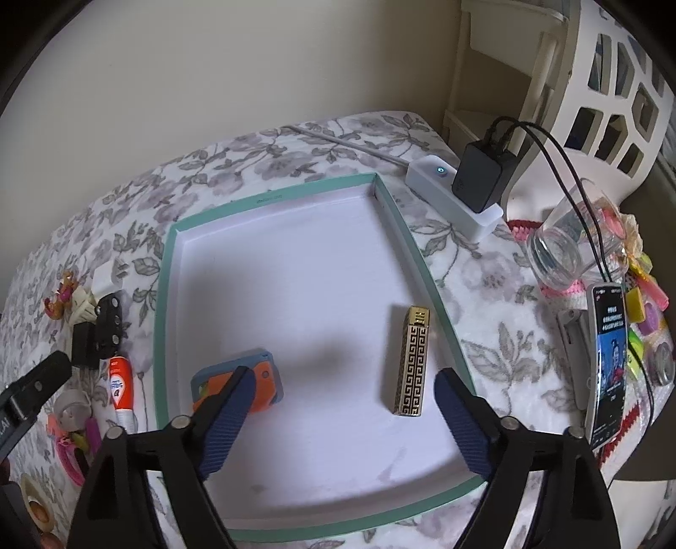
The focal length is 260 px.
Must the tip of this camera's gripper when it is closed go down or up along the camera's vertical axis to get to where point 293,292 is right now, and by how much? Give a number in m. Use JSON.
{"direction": "up", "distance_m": 0.041}

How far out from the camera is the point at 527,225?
26.2 centimetres

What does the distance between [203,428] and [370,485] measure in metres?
0.140

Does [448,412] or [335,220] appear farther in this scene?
[335,220]

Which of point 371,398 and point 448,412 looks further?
point 371,398

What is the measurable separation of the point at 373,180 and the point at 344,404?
0.217 metres

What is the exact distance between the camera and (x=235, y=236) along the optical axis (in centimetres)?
24.9

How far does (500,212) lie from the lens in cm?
22.8

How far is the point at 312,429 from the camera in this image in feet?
0.556

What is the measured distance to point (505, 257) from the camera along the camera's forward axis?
0.767 ft

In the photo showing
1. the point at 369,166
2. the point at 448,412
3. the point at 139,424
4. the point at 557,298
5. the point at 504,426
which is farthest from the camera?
the point at 369,166

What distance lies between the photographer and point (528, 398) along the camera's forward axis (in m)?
0.170

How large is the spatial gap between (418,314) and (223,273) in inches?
7.07

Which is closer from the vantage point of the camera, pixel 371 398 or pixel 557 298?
pixel 371 398

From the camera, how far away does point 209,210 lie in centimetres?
23.4

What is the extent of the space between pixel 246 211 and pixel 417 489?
0.967 feet

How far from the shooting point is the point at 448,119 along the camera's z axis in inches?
15.57

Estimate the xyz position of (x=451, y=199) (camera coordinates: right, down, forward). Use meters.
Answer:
(0.110, -0.100, 0.236)

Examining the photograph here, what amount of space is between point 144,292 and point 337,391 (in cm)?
23.3

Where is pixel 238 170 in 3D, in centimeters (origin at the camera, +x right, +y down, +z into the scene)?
(-14.4, -17.6, 30.7)

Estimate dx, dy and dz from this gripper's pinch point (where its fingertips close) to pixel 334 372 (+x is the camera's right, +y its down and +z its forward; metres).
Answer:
(-0.007, 0.019, 0.059)

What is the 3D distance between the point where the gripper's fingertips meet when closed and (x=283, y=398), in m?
0.078

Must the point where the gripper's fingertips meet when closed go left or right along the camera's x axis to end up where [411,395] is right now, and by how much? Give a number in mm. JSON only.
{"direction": "right", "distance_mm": 44}

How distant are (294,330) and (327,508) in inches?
5.62

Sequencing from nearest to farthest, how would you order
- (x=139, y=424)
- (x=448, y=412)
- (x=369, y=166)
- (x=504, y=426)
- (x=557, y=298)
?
(x=504, y=426), (x=448, y=412), (x=139, y=424), (x=557, y=298), (x=369, y=166)

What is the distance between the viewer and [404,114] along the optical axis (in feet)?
1.208

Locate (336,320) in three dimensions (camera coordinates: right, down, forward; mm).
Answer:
(-5, 18, 207)
